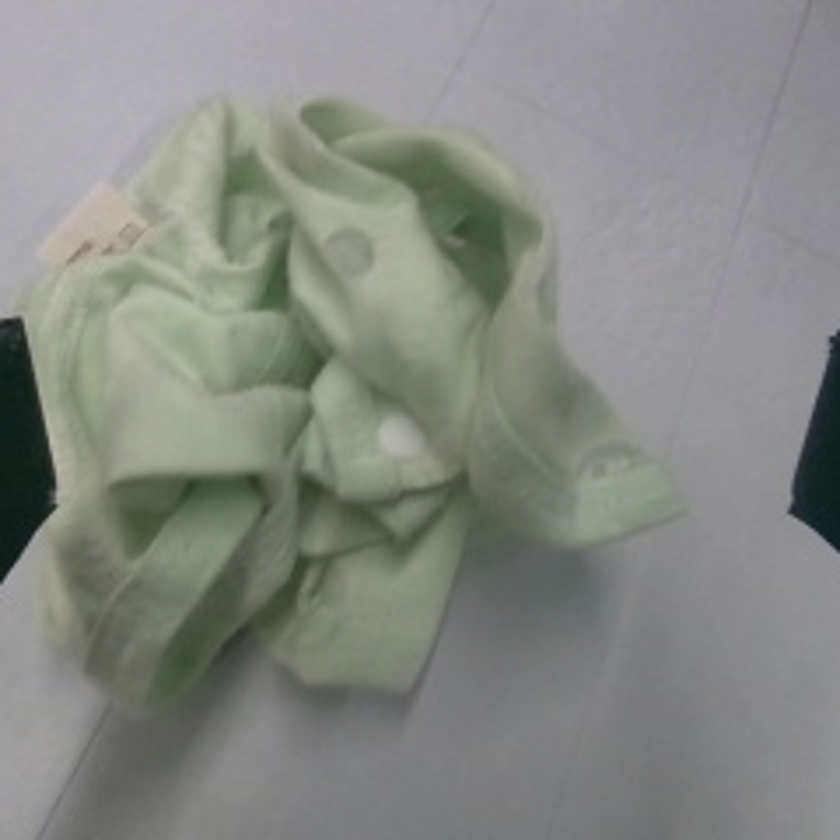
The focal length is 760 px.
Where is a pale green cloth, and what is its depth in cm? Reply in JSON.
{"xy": [316, 393], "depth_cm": 13.9}
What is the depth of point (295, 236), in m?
0.143
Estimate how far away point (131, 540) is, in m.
0.117
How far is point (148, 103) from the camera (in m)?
0.196
